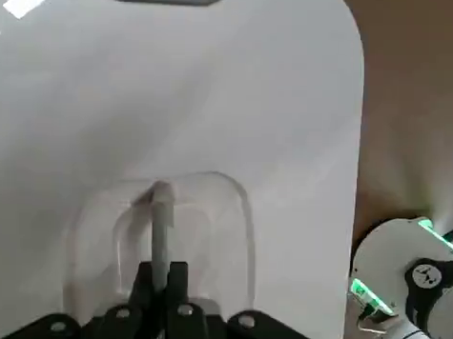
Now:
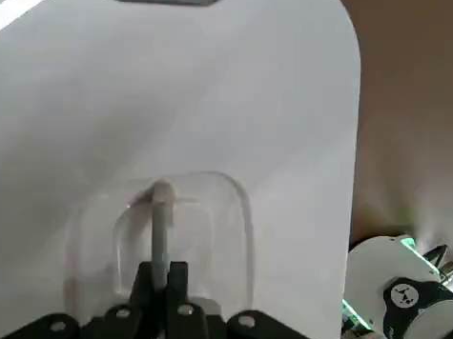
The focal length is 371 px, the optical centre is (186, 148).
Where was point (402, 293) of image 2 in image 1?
[425, 274]
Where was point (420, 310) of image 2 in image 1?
[444, 290]
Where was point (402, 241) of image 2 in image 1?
[420, 223]
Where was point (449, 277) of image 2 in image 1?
out of view
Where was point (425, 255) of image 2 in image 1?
[444, 236]
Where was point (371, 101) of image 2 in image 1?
[384, 80]
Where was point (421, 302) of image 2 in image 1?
[444, 281]
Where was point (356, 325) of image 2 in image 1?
[376, 310]
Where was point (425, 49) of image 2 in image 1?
[436, 26]
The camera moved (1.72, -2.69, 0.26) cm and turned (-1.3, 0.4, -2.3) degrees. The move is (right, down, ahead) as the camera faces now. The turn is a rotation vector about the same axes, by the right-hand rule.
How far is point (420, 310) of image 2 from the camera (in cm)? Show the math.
In image 1: (444, 290)
Lens distortion: small
Without the rotation = (444, 290) rotated by (1.3, -0.4, 2.3) degrees = (432, 290)
Parallax in y = 290 - 310 = -20 px
Pixels from centre = 290 - 148 = 142 px
Depth = (focal length × move down - pixels from centre × move ahead) / parallax = (371 × (-2.69) - 142 × 0.26) / (-20) = (-997.99 - 36.92) / (-20) = -1034.91 / (-20) = 51.7 cm
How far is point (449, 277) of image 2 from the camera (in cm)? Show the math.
In image 1: out of view, so can't triangulate
Depth ≈ 61.3 cm
